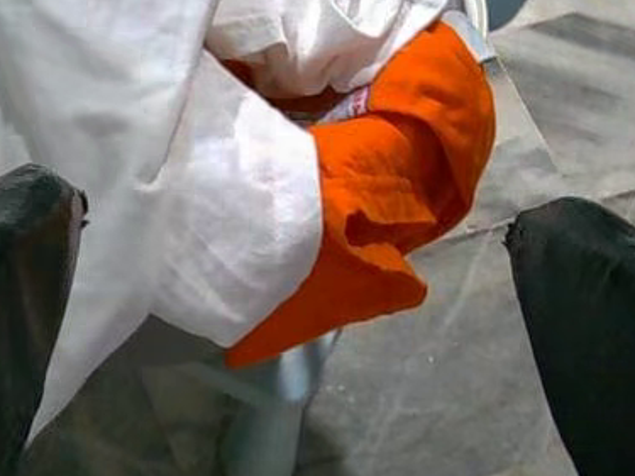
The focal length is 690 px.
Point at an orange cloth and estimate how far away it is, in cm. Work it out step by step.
Location: (400, 175)
Endpoints: (330, 329), (443, 22)
Apparent size = sqrt((443 - 330)^2 + (329 - 22)^2) = 327 px
True size: about 15.4 cm
Distance from the camera = focal length * true size / apparent size = 690 * 15.4 / 327 = 32.5 cm
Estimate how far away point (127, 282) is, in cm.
25.4
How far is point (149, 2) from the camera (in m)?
0.270
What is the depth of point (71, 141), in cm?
25.2
